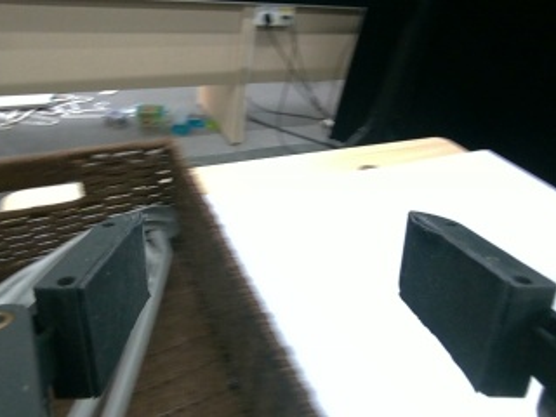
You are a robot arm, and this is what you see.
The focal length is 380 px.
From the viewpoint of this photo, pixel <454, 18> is 51 inches away.
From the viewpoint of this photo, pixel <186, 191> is 12 inches away.
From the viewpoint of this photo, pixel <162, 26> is 57 inches away.
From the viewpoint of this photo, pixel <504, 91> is 46 inches away.
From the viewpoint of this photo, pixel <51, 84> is 55 inches away.
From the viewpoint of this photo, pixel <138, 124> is 78 inches away.
